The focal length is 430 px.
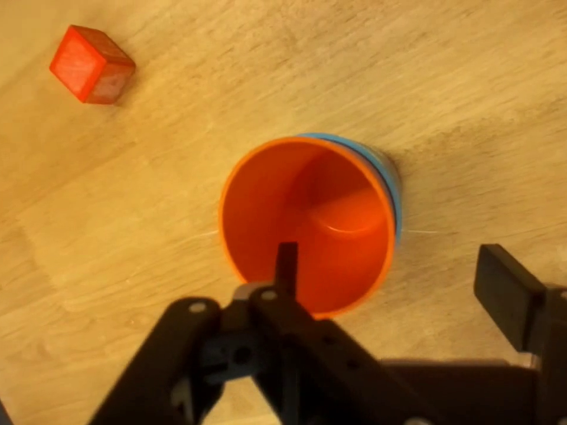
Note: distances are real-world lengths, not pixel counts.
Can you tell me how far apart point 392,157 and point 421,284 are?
3.25 inches

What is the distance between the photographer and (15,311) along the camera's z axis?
42.3 cm

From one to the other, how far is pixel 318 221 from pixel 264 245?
0.191ft

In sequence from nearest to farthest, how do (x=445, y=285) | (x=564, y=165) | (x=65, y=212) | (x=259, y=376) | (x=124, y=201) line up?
(x=259, y=376) < (x=564, y=165) < (x=445, y=285) < (x=124, y=201) < (x=65, y=212)

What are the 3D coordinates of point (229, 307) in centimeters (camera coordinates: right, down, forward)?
(-1.5, 2.7, 12.5)

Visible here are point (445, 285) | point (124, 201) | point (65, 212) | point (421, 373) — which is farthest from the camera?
point (65, 212)

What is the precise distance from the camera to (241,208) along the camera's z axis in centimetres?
20.1

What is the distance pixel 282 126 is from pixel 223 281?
0.124m

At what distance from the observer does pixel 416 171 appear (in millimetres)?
256

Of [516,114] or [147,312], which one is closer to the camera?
[516,114]

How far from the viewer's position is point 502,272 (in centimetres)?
14.0

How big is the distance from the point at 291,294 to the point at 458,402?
55mm

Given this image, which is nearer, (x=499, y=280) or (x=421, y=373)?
(x=421, y=373)

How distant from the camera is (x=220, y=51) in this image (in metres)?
0.286

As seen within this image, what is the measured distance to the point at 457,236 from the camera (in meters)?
0.255

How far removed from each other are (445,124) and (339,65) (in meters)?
0.071

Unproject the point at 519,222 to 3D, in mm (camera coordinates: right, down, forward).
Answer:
(135, 6, 240)

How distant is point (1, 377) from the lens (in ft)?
1.489

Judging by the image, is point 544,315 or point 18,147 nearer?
point 544,315

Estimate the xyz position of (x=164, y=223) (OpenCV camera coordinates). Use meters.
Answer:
(-0.090, 0.008, 0.334)

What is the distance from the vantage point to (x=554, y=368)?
0.269ft

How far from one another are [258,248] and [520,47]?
17.2 cm

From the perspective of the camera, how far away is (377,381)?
7.9 cm
